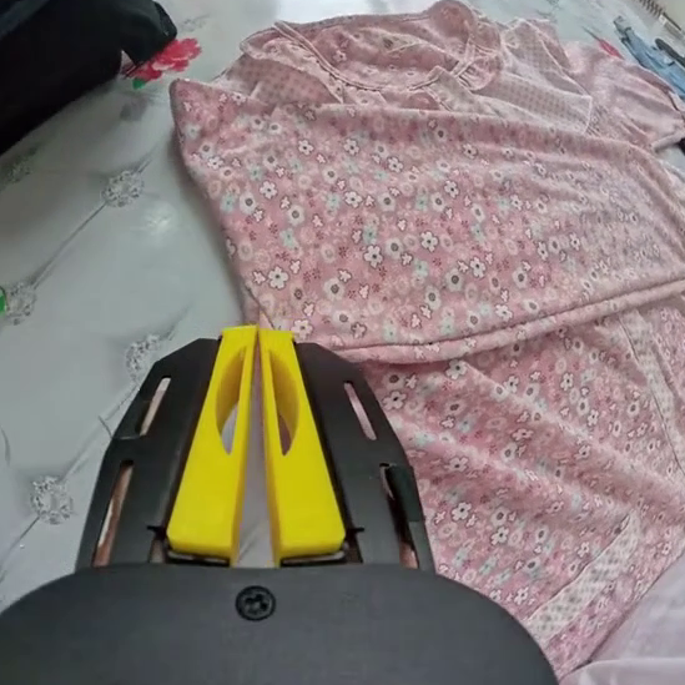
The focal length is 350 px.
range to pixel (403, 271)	0.21 metres
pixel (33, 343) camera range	0.17 metres
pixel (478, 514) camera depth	0.19 metres
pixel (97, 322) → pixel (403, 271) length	0.19 metres
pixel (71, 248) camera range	0.18 metres
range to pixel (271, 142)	0.21 metres
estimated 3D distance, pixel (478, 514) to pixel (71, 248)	0.31 metres
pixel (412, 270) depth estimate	0.21 metres
